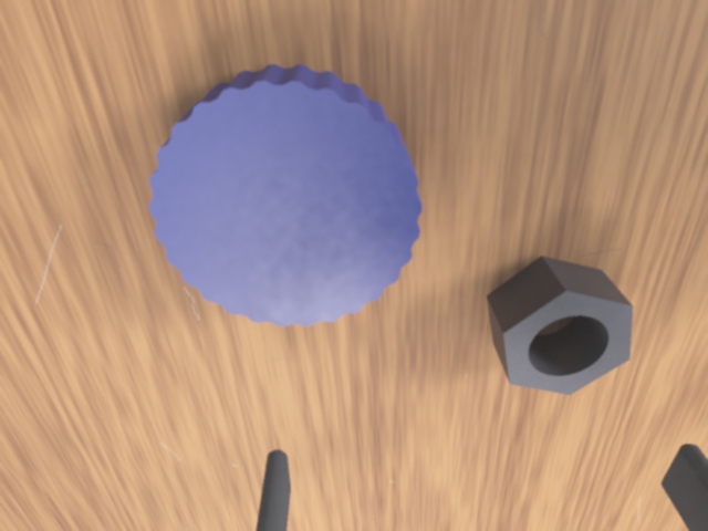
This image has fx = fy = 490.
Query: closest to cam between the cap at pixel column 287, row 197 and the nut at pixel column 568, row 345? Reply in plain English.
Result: It looks like the cap is nearer.
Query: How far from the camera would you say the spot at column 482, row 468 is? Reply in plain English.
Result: Roughly 18.0 centimeters.
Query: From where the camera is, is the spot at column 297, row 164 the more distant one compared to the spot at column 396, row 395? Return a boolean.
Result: False
